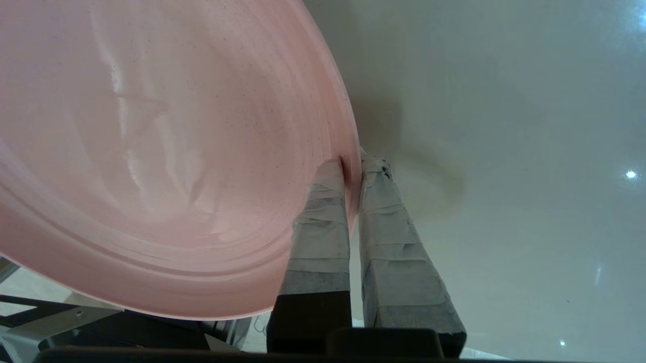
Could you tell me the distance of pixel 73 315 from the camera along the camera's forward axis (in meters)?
0.462
